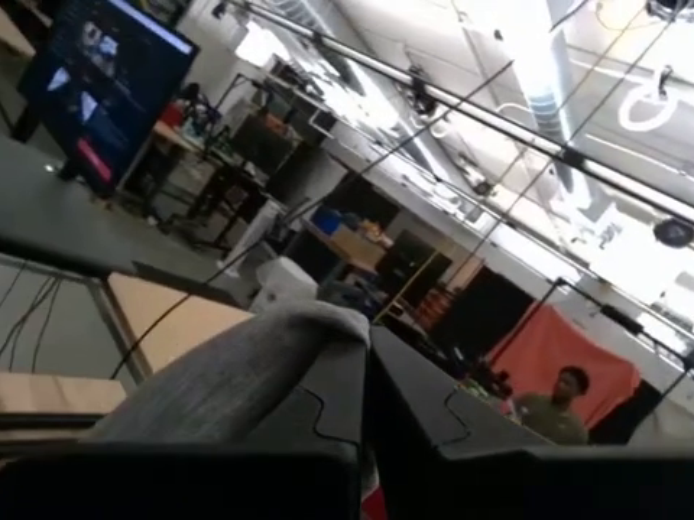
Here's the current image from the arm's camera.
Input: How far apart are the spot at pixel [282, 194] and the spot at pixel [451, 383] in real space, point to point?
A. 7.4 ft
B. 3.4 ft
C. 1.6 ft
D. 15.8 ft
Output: D
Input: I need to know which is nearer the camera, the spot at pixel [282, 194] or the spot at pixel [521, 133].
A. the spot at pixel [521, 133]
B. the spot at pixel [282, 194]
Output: A
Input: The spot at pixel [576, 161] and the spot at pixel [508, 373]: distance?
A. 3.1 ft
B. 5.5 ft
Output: B
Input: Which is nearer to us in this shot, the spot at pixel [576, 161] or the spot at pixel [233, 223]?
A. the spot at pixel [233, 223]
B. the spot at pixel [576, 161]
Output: B
